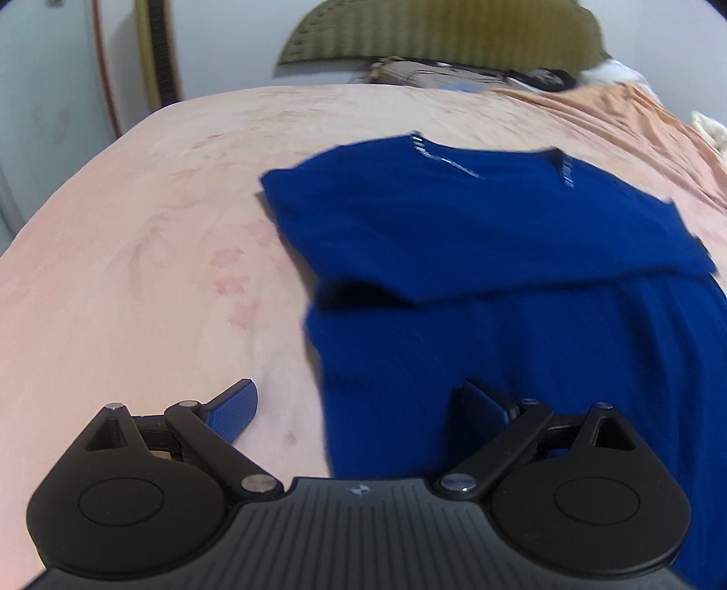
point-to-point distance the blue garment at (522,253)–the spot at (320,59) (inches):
53
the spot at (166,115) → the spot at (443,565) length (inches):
27
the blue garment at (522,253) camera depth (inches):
9
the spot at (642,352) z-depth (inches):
6
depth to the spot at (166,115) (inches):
19
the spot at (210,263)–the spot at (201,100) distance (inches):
22
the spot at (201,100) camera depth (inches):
21
